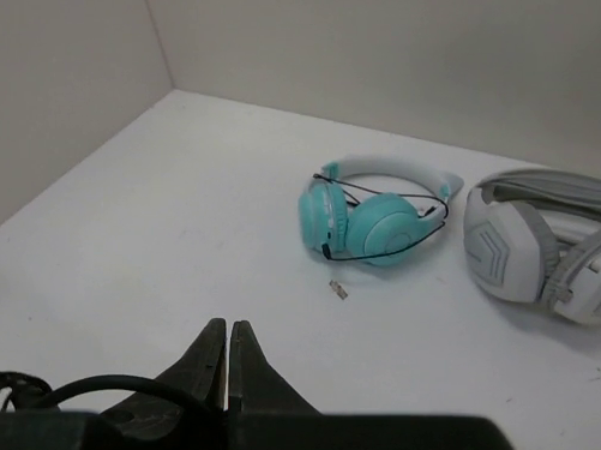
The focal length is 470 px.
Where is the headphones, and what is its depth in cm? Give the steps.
Pixel: (383, 226)
Edges: (299, 201), (445, 218)
Span in the image = √((445 − 299)² + (218 − 201)²) = 147 px
Real span ≈ 17.2 cm
Depth = focal length × real span ÷ span in the image = 470 × 17.2 ÷ 147 = 55.0 cm
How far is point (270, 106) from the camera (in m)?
0.84
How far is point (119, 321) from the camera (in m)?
0.58
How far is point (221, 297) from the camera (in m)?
0.57
